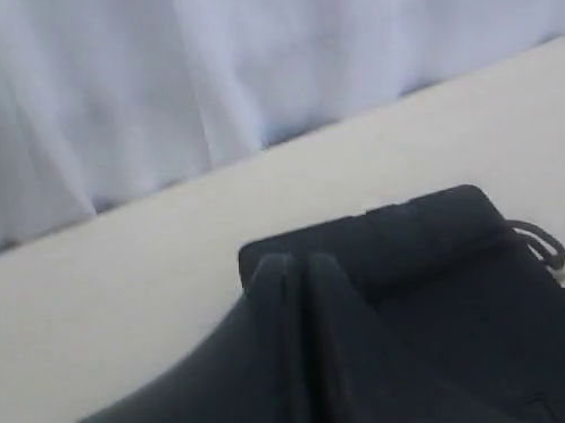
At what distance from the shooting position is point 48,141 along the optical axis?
1.743 ft

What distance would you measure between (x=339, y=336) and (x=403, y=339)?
299 millimetres

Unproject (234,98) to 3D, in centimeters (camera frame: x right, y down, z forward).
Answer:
(-5.1, -12.1, 59.2)

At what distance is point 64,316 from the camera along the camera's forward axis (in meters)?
0.515

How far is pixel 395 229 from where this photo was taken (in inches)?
17.04

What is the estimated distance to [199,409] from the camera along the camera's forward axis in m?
0.063

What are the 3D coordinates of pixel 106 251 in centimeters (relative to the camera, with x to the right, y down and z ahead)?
(-17.4, 3.9, 56.9)

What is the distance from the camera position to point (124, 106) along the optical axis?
0.548m

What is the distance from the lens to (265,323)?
0.087 m

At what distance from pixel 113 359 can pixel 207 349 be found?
42.2 cm

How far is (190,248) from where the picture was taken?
549 mm

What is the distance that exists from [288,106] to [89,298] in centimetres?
29.0

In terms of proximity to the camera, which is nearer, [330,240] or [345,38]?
[330,240]

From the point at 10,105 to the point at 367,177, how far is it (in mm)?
338

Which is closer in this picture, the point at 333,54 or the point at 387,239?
the point at 387,239

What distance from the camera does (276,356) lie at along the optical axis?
0.254 ft

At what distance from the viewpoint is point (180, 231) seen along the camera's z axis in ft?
1.871

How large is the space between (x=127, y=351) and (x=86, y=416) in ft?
0.182

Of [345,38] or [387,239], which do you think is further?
[345,38]

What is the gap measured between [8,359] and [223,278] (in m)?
0.187

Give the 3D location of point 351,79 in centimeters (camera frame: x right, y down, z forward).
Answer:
(8.1, -15.5, 64.5)
